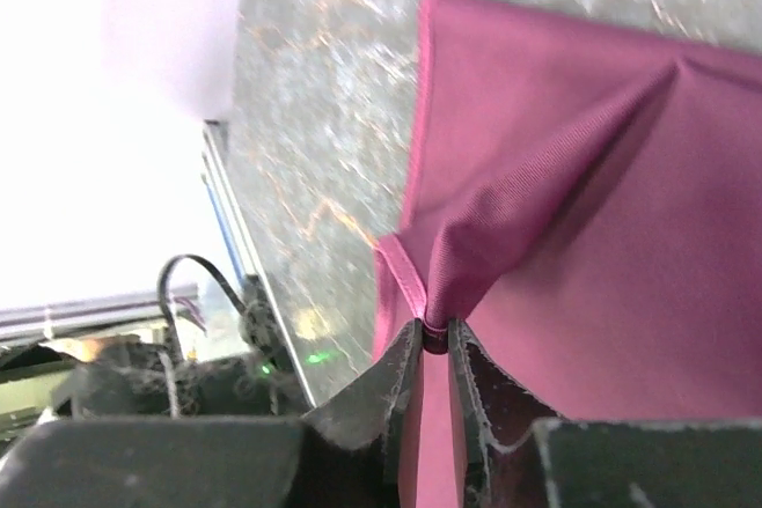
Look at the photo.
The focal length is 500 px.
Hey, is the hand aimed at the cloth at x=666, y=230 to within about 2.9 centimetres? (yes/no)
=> No.
